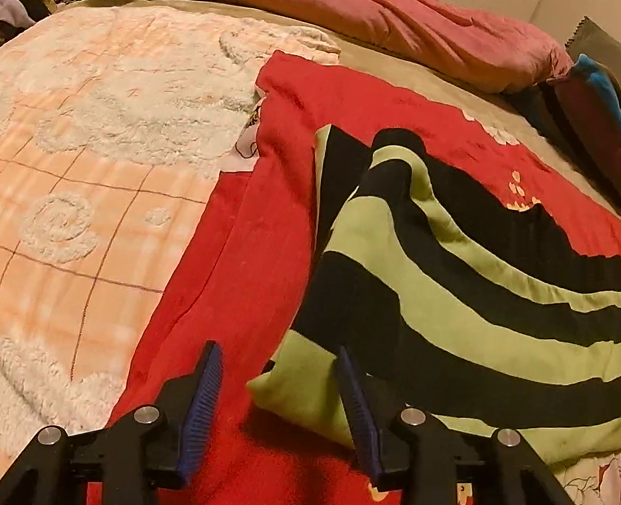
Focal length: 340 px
> Measure the straight-line distance from the surface at [275, 444] to the surface at [84, 90]. Use a full sentence.
The surface at [275, 444] and the surface at [84, 90] are 39.6 cm apart.
> Estimate the true distance between the surface at [97, 133] and the surface at [495, 229]. Use a full sentence.
The vector from the surface at [97, 133] to the surface at [495, 229] has a length of 38.0 cm.
> Which is farther away in this picture, the surface at [275, 444] or the surface at [495, 229]? Use a full sentence.
Ranking the surface at [275, 444] and the surface at [495, 229] by depth, the farther comes out as the surface at [495, 229].
> Is the surface at [420, 320] more distant from the camera than 38 cm? Return a boolean.
false
> From the camera, how far is the surface at [97, 133]? Use a full sentence.
The range from the camera to the surface at [97, 133] is 24.9 cm.
> The surface at [511, 191] is how far from the surface at [420, 320]? Use a full sentence.
In the real scene, the surface at [420, 320] and the surface at [511, 191] are separated by 29.4 cm, point to point.
